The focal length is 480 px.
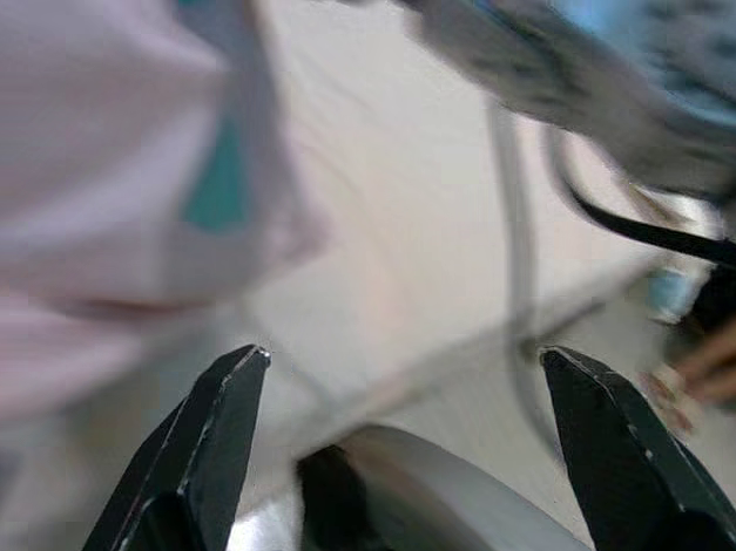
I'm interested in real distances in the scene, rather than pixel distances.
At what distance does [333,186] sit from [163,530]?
0.238 metres

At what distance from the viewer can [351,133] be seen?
0.332 m

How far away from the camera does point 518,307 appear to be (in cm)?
36.5

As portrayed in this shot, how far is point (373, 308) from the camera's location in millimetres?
270

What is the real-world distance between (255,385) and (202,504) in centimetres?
3.2

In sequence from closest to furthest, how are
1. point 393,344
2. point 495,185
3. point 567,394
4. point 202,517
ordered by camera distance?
1. point 202,517
2. point 567,394
3. point 393,344
4. point 495,185

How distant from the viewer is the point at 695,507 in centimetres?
6.5

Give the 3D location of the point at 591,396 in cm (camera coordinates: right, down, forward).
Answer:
(4.3, 2.3, 9.2)

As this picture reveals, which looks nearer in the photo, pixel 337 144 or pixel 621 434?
pixel 621 434

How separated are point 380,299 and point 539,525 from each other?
18.3 centimetres

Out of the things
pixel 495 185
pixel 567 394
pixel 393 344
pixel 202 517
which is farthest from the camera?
pixel 495 185

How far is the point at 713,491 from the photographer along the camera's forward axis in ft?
0.223

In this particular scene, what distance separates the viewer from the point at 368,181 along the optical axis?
316 millimetres

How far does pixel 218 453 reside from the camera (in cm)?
8.0

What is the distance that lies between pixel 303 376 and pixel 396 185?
15.5cm

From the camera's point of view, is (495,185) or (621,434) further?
(495,185)

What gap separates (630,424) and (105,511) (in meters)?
0.081

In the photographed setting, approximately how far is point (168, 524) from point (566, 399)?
0.260 feet

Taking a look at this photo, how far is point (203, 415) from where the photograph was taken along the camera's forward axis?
0.265 ft

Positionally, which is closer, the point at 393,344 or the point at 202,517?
the point at 202,517

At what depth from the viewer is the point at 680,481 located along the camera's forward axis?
6.9 centimetres

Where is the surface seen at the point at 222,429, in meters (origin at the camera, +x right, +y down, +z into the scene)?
(-0.025, 0.027, 0.082)

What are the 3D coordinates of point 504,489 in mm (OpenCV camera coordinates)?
(95, 150, 333)
